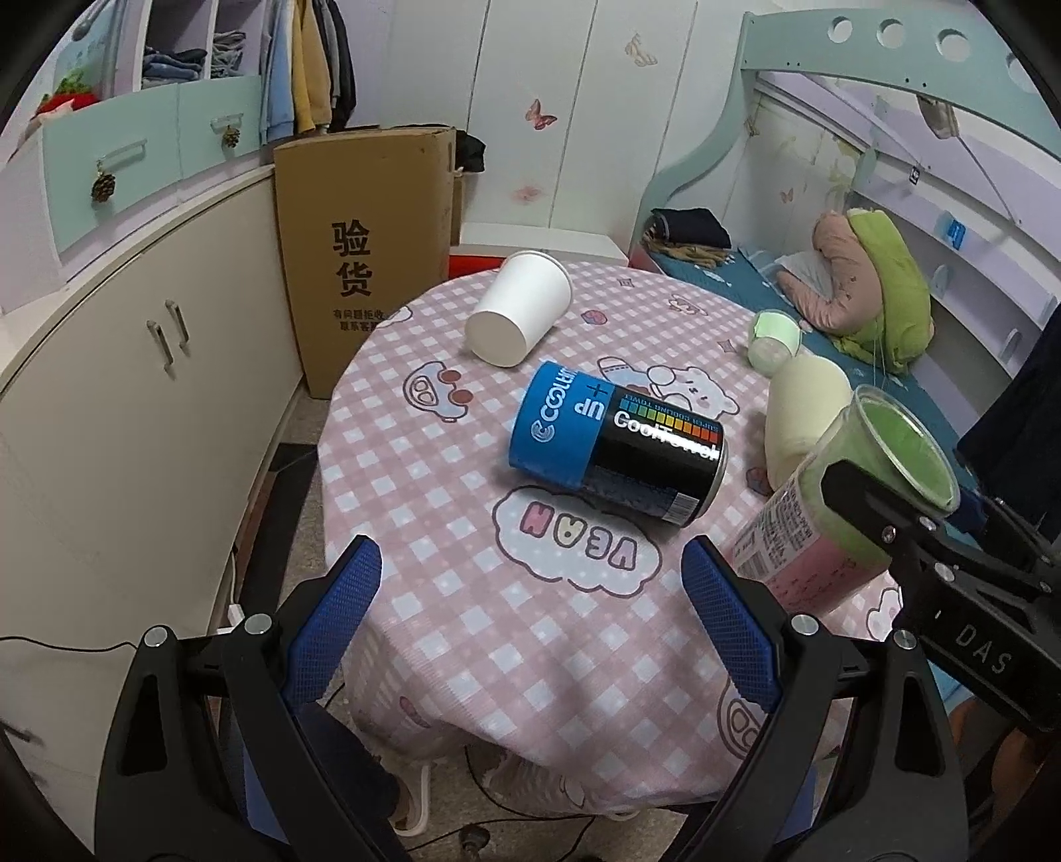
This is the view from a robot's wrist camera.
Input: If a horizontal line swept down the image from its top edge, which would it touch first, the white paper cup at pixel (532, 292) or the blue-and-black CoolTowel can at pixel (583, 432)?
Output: The white paper cup
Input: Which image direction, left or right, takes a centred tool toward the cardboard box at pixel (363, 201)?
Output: Left
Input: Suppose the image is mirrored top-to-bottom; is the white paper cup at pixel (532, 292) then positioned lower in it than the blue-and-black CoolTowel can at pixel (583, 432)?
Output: Yes
